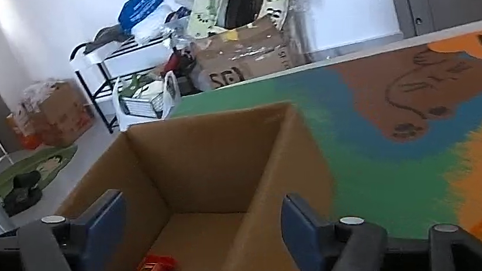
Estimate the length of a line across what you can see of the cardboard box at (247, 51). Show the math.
Real size: about 39.9 cm
Edges: (199, 68), (289, 38)
Size in pixels = sqrt((289 - 199)^2 + (68 - 38)^2) = 95 px
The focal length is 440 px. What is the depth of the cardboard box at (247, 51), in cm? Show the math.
Depth = focal length * real size / size in pixels = 440 * 39.9 / 95 = 184.8 cm
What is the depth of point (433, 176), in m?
0.31
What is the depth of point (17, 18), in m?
2.47
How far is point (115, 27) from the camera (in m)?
2.22
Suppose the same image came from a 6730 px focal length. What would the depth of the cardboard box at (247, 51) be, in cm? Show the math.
Depth = focal length * real size / size in pixels = 6730 * 39.9 / 95 = 2826.6 cm
